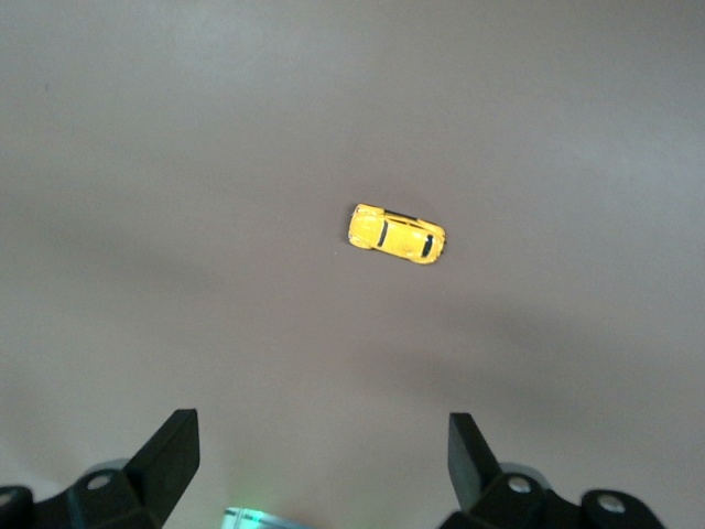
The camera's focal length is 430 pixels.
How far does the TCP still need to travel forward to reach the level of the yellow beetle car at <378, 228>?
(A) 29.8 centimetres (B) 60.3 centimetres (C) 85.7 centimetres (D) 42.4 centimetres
(A)
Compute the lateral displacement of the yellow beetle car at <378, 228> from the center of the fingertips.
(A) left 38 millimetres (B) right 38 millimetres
(B)
